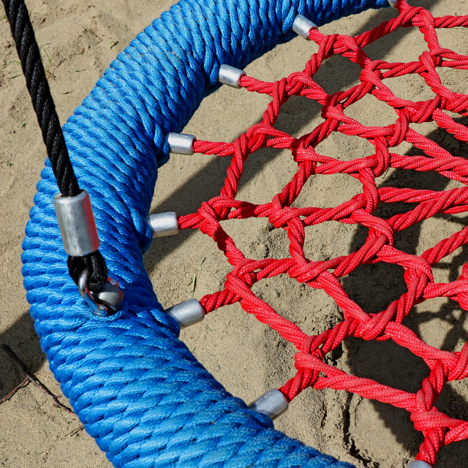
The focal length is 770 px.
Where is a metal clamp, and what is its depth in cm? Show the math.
Position in the image: (77, 224)
Endpoints: (69, 197), (85, 254)
Apparent size = √((85 - 69)² + (254 - 197)²) = 59 px
Actual size ≈ 4.8 cm
Distance = focal length · actual size / apparent size = 770 · 4.8 / 59 = 62.6 cm
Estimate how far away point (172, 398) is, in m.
0.695
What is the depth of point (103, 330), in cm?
73.2
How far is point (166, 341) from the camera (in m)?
0.745
